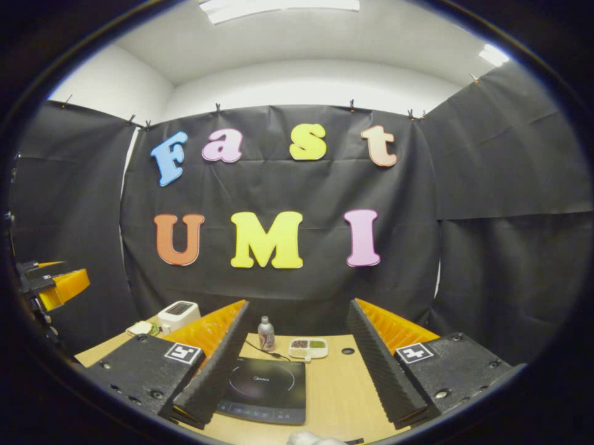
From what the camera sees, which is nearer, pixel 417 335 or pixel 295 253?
pixel 417 335

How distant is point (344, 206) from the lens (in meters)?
0.901

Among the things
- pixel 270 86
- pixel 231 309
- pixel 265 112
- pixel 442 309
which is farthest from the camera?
pixel 270 86

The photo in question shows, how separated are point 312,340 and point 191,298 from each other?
2.097ft

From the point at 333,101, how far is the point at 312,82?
356mm

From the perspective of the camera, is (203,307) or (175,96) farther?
(175,96)

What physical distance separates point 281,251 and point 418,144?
1.032 m

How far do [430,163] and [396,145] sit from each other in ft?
0.746

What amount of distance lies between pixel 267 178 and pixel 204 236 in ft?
1.464

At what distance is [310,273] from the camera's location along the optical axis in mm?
863

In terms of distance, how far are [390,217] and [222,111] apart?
1226 mm

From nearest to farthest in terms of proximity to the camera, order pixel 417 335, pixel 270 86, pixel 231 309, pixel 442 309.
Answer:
1. pixel 417 335
2. pixel 231 309
3. pixel 442 309
4. pixel 270 86

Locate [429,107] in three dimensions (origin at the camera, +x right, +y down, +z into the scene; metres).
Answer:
(1.115, -1.108, 1.122)

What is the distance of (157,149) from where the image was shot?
0.990 m

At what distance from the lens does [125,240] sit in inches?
34.43

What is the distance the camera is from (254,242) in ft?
2.922

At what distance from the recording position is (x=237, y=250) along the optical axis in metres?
0.887

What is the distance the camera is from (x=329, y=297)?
849mm

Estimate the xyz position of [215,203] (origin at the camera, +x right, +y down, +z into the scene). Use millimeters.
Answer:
(-404, -111, 925)

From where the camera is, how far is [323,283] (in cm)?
85.1

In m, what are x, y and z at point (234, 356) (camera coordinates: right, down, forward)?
(-0.037, 0.090, 0.088)

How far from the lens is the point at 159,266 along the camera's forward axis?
0.875 metres
